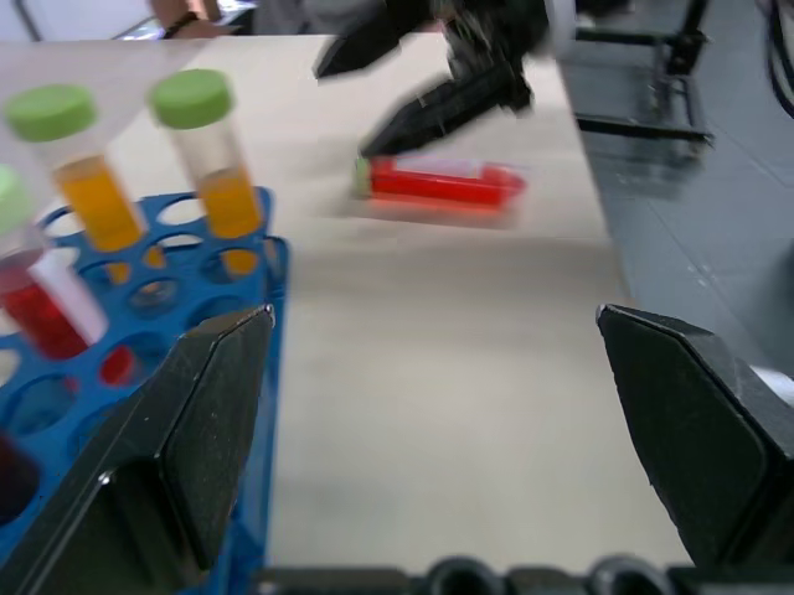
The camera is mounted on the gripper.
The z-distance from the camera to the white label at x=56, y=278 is 18.3 centimetres.
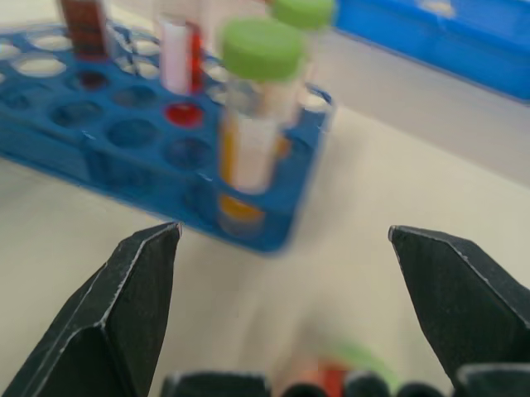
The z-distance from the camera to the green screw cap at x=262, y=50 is 12.2 centimetres.
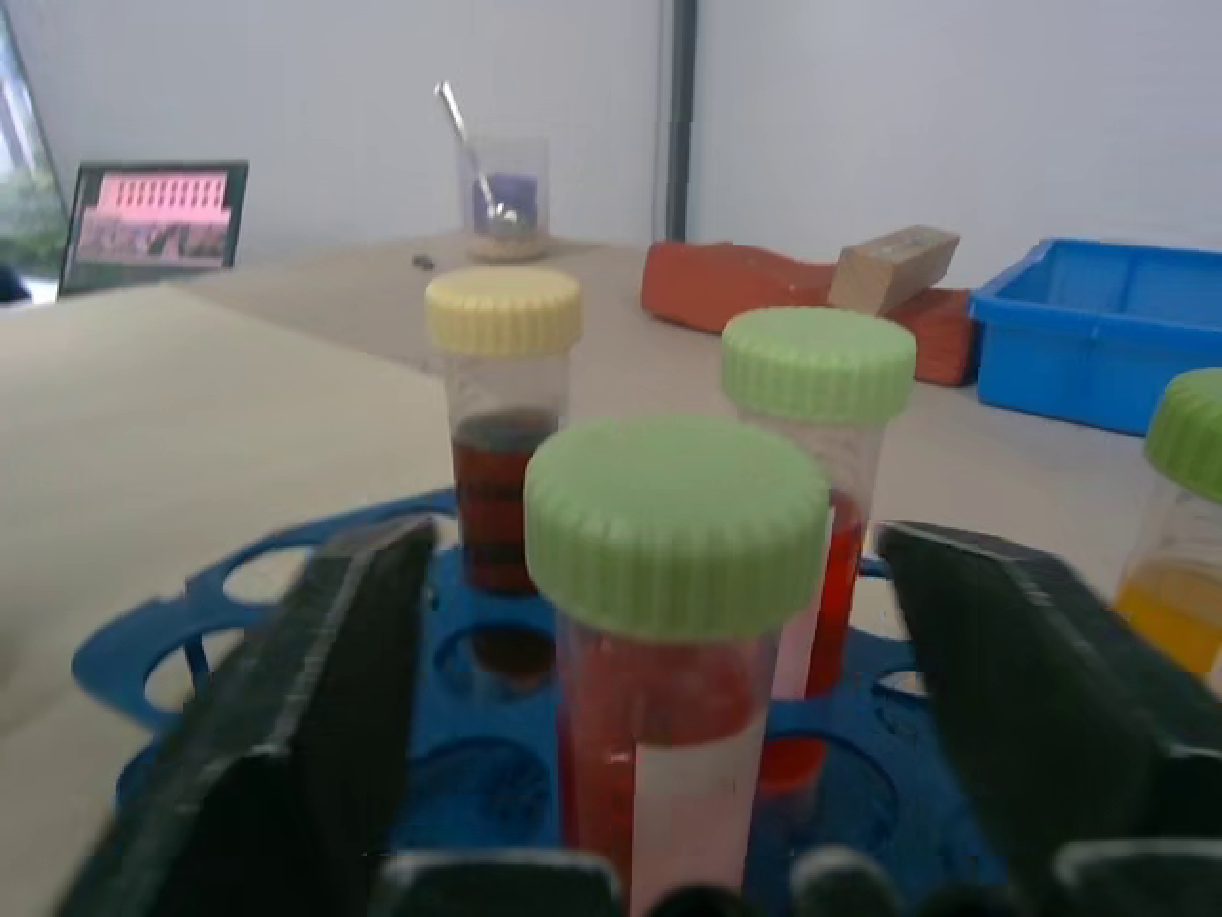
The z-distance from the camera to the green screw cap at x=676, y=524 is 7.8 centimetres.
